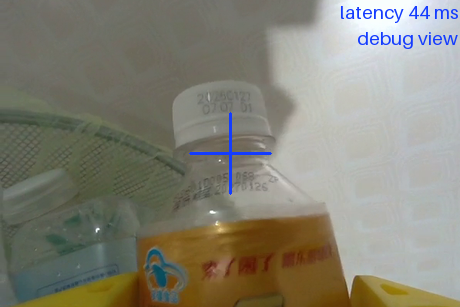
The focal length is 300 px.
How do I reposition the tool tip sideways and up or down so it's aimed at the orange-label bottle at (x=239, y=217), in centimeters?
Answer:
0.2 centimeters left, 3.0 centimeters up
